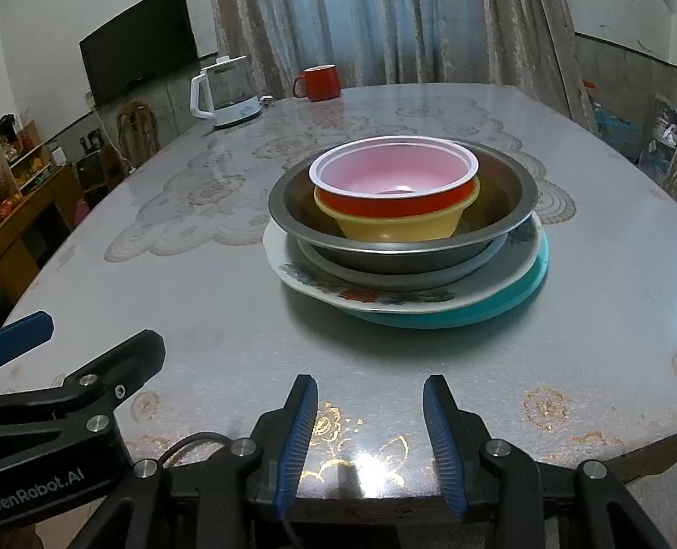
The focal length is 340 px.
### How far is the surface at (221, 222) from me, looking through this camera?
36.0 centimeters.

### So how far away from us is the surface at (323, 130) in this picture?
56.4 centimeters.

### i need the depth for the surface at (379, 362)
19.2 centimeters.

